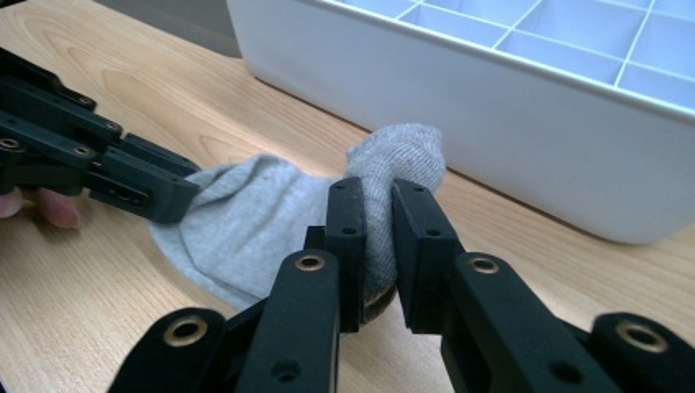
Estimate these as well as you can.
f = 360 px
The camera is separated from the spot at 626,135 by 13.4 centimeters.
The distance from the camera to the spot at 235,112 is 24.9 centimeters.
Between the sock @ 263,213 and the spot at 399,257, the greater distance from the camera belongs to the sock @ 263,213.
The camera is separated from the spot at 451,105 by 17.6 centimeters.
